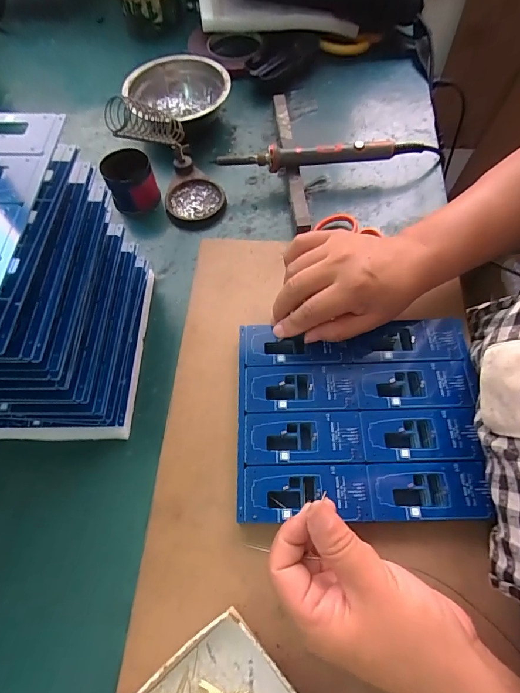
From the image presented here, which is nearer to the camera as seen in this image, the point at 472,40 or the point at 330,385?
the point at 330,385

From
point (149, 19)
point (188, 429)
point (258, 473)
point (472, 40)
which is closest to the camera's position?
point (258, 473)

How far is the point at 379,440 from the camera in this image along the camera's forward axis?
283 millimetres

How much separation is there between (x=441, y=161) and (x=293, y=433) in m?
0.368

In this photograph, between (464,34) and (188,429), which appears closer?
(188,429)

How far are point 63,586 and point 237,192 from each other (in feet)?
1.335

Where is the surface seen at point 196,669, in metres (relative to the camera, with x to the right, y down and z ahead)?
(-0.041, 0.208, 0.231)

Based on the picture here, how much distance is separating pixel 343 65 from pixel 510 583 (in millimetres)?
592

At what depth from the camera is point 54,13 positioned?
58.2 centimetres

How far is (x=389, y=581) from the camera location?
7.32 inches

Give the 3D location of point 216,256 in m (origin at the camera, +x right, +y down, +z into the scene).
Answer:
(-0.045, -0.093, 0.396)

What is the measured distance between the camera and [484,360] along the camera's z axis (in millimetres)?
244

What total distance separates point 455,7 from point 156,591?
86.6 centimetres

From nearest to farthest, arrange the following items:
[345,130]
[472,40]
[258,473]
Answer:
1. [258,473]
2. [345,130]
3. [472,40]

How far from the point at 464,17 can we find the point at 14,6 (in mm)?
669

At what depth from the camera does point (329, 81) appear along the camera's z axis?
1.655ft

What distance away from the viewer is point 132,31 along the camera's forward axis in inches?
22.35

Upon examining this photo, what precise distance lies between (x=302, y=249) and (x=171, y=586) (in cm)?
27.4

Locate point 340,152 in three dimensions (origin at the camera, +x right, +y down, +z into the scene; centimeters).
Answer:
(8.6, -20.5, 40.9)

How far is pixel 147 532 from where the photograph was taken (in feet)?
0.904

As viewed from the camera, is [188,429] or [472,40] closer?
[188,429]

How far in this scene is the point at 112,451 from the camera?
1.015 feet

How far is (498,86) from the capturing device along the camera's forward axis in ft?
2.267
